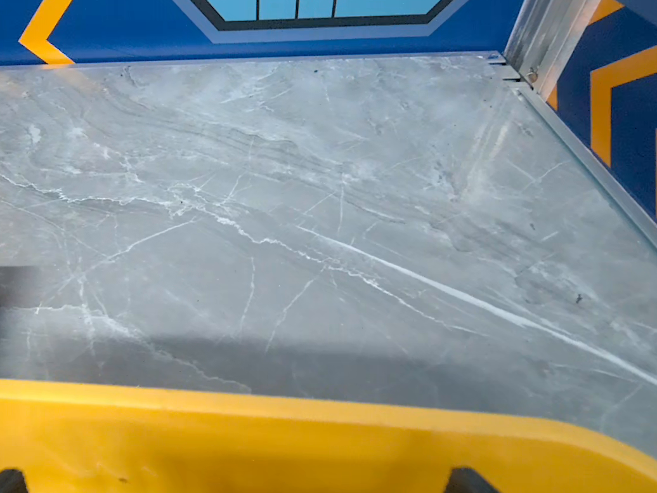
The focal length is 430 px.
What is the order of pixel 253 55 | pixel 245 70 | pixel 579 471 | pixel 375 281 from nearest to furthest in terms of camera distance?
pixel 579 471 < pixel 375 281 < pixel 245 70 < pixel 253 55

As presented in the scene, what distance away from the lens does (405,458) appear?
0.426 feet

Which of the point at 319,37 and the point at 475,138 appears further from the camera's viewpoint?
the point at 319,37

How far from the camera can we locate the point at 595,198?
0.311 m

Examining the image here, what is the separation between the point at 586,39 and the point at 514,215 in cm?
24.2

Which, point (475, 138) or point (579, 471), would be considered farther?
point (475, 138)

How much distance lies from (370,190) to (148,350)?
0.547ft

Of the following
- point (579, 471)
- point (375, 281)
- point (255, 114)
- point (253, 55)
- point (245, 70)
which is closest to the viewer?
point (579, 471)

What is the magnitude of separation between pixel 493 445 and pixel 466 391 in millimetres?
83

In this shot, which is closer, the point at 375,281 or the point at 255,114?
the point at 375,281

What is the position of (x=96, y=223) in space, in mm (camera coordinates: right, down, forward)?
(-140, -14, 234)

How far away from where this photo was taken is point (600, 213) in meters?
0.301

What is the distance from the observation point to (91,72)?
0.345 meters

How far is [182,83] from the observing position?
1.138 feet

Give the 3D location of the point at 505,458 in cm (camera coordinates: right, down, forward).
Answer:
(4.5, 5.4, 12.9)

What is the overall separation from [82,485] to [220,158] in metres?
0.205

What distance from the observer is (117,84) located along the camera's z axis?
335mm

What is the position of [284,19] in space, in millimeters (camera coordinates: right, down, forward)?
(-46, -205, 412)

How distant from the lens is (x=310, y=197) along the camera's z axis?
0.275 m

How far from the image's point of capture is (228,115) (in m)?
0.323

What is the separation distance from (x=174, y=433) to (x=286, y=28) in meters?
0.393

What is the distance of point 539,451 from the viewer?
0.128 m

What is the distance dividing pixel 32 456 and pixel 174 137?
225 millimetres
